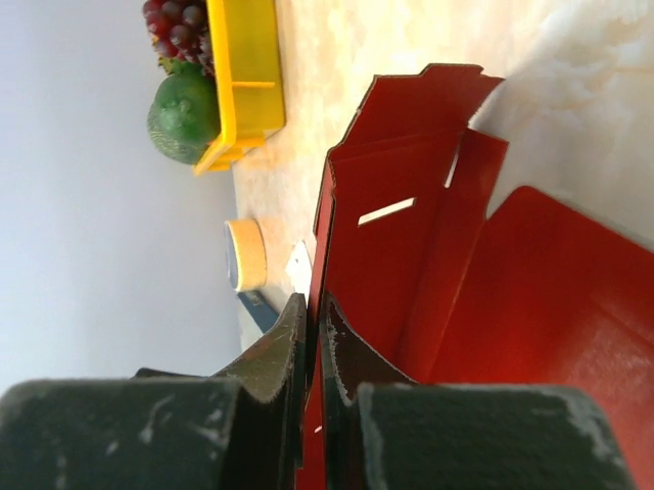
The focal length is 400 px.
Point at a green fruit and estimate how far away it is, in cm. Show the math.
Position in the image: (185, 99)
Opposite edges: (181, 71), (192, 145)
Apparent size = sqrt((192 - 181)^2 + (145 - 71)^2) = 75 px
Actual size: about 6.4 cm
Depth = focal length * actual size / apparent size = 400 * 6.4 / 75 = 34.1 cm
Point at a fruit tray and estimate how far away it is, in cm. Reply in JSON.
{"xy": [241, 25], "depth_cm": 35.2}
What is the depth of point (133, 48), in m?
0.649
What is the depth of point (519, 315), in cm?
14.8
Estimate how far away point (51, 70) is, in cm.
61.2
